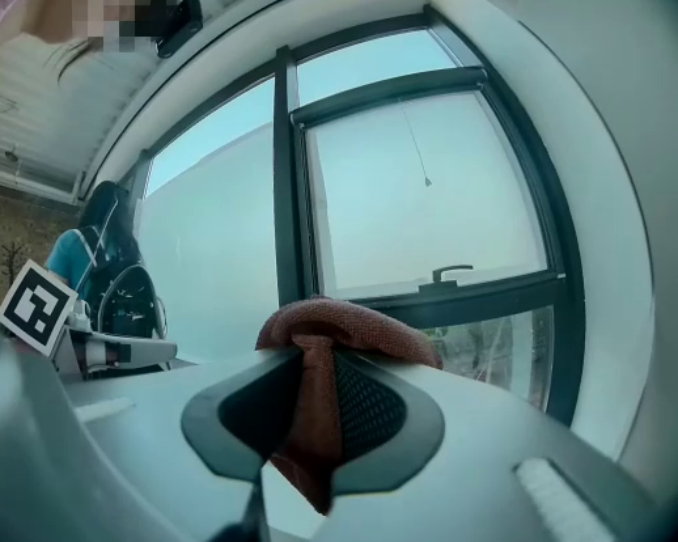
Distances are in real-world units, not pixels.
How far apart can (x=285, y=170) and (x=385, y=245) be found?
458 millimetres

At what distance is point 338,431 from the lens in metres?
0.10

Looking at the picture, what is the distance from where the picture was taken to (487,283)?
530mm

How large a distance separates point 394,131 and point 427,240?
0.46 meters

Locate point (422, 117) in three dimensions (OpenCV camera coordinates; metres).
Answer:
(0.352, -0.609, 0.642)

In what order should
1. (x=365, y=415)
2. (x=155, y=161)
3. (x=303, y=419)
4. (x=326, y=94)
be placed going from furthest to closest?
(x=155, y=161), (x=326, y=94), (x=303, y=419), (x=365, y=415)

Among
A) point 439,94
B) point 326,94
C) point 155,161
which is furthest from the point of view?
point 155,161

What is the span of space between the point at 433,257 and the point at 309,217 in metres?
0.45

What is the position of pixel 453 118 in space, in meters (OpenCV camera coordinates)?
(0.473, -0.590, 0.607)

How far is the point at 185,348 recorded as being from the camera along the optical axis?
93.8 cm

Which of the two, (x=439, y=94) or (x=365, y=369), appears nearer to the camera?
(x=365, y=369)

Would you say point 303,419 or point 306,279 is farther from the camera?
point 306,279

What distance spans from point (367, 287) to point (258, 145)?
859 millimetres

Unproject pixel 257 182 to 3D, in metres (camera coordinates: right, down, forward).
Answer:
(-0.378, -0.411, 0.817)

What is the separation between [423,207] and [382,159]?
0.802ft

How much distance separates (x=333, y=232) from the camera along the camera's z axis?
28.64 inches

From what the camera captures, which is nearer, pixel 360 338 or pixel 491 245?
pixel 360 338

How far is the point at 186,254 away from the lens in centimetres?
95.3

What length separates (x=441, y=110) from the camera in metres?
0.62

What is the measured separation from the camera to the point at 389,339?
8.9cm

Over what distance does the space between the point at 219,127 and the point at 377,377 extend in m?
1.51

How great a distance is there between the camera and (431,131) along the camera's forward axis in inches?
24.96

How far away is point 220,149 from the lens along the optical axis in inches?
36.14
